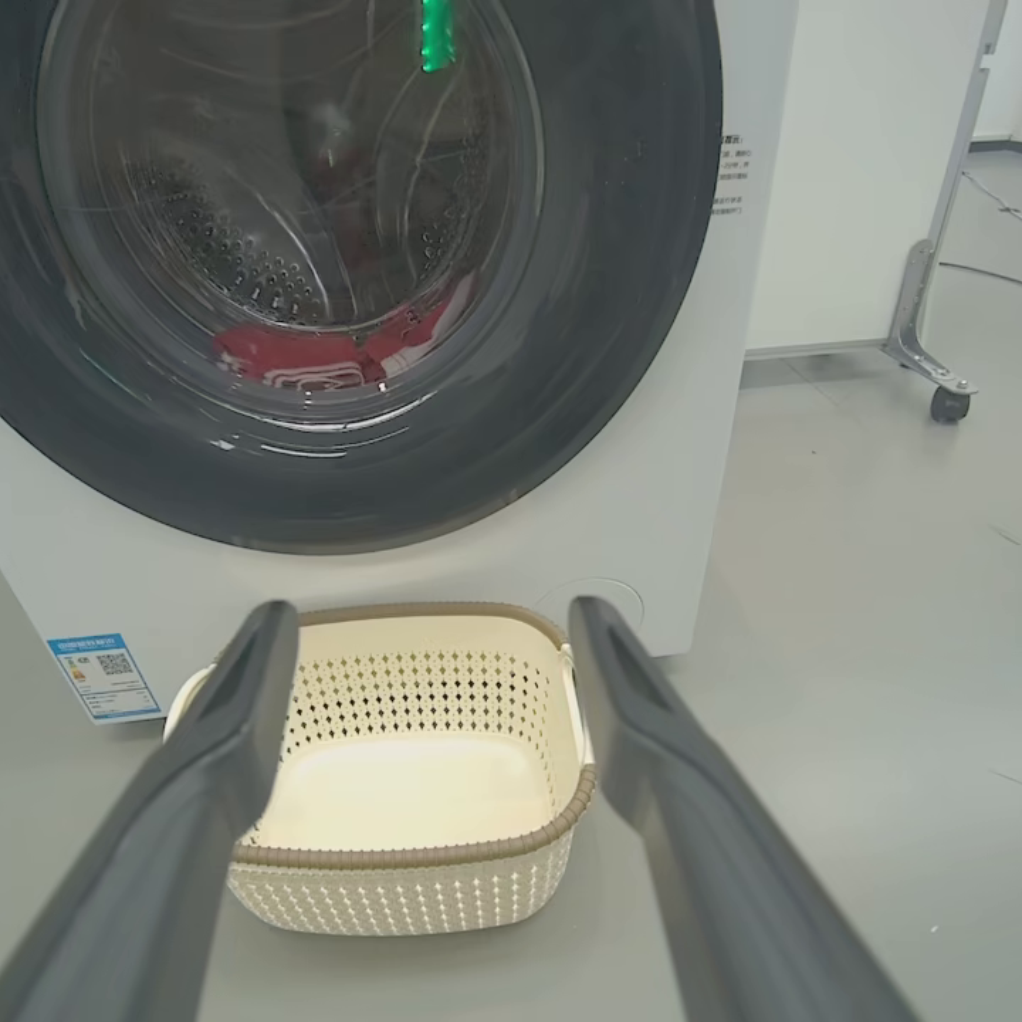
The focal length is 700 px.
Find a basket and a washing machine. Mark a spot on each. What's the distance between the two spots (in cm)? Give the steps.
Basket: pixel (366, 870), depth: about 39.7 cm
Washing machine: pixel (297, 257), depth: about 50.5 cm
Difference across the image: about 40.2 cm
Depth difference = 50.5 - 39.7 = 10.8 cm
Total distance = sqrt(difference across the image^2 + depth difference^2) = sqrt(40.2^2 + 10.8^2) = 41.6 cm
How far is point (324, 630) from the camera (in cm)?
59.1
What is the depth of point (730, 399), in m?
0.513
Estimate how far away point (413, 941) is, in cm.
50.0
